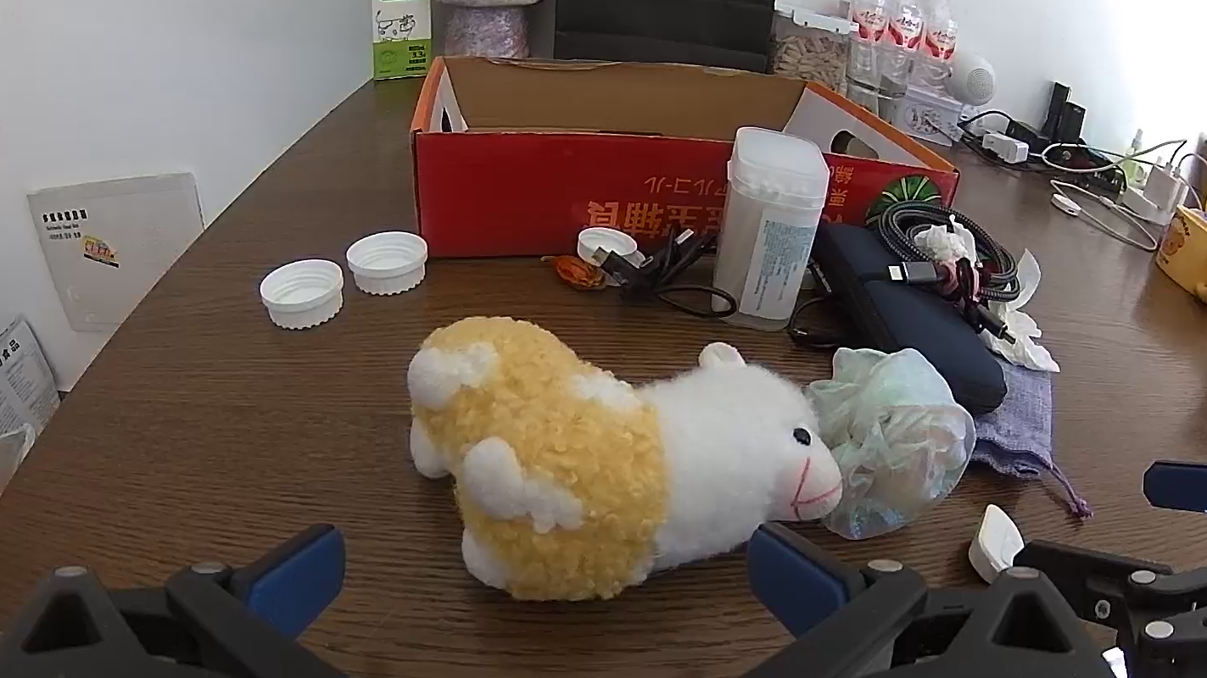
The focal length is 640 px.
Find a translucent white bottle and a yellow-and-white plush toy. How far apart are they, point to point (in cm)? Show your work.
Translucent white bottle: pixel (775, 175), depth ≈ 25.4 cm
Yellow-and-white plush toy: pixel (592, 480), depth ≈ 15.0 cm
Gap across the image ≈ 14.2 cm
Depth gap = 25.4 − 15.0 = 10.4 cm
Distance = √(gap across the image² + depth gap²) = √(14.2² + 10.4²) = 17.6 cm
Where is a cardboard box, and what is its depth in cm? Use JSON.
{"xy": [526, 152], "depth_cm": 30.1}
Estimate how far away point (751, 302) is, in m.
0.29
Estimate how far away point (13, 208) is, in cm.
90.6
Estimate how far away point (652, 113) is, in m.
0.52
